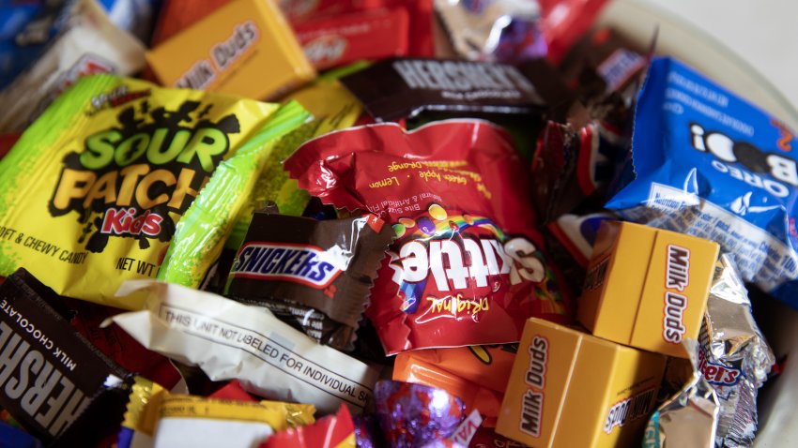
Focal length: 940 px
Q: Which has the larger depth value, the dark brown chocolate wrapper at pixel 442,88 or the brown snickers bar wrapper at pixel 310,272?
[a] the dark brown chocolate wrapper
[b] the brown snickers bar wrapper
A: [a]
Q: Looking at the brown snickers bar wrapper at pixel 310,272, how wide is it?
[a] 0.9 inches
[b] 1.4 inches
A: [b]
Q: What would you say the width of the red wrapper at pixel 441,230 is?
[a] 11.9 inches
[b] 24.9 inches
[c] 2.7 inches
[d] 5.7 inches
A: [c]
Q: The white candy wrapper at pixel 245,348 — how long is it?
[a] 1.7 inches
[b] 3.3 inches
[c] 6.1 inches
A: [b]
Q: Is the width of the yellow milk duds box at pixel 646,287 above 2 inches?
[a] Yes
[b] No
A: [b]
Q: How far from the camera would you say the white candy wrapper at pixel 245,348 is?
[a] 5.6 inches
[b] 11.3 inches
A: [b]
